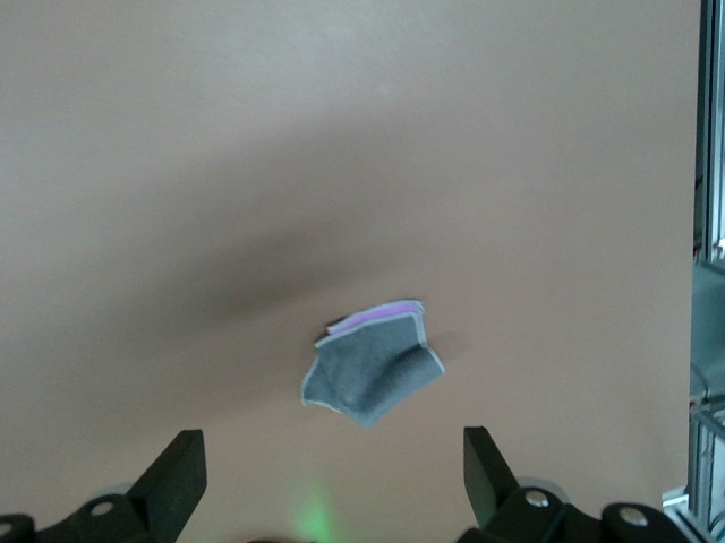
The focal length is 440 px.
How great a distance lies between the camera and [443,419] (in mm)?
592

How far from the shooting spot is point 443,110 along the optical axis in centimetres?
43.5

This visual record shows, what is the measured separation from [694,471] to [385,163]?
0.709 meters

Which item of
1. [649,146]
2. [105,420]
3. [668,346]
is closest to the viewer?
[649,146]

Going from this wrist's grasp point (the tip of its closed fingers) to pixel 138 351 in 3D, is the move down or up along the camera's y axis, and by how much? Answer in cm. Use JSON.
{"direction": "down", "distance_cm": 2.9}

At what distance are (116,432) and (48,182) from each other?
0.306 metres

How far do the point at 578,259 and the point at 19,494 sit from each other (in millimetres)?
750

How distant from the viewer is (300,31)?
39.4cm

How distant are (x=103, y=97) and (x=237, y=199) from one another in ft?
0.481

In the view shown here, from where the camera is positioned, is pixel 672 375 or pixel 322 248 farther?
pixel 672 375

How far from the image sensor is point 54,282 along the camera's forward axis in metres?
0.455

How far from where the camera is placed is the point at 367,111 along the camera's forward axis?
428mm

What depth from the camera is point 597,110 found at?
452 millimetres

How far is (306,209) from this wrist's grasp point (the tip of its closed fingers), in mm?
325

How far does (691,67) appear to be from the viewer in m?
0.447

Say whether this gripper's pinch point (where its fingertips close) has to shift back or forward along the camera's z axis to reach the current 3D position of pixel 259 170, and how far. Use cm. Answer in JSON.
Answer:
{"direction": "forward", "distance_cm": 27.4}

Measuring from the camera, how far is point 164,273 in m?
0.466

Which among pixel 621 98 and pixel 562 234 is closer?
pixel 621 98

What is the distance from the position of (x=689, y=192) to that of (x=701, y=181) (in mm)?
46

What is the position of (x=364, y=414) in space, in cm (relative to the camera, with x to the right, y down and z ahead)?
(-0.1, 15.8, 48.9)

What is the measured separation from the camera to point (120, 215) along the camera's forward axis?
1.436 ft

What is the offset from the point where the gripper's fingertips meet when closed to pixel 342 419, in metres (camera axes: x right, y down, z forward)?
(-0.019, 0.131, 0.407)

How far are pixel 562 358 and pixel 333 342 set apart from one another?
305 millimetres

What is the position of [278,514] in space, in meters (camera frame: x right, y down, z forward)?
(-0.125, 0.345, 0.622)

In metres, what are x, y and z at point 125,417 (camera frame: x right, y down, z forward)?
(-0.292, 0.176, 0.528)

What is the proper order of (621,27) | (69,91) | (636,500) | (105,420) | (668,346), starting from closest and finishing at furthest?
1. (69,91)
2. (621,27)
3. (105,420)
4. (668,346)
5. (636,500)
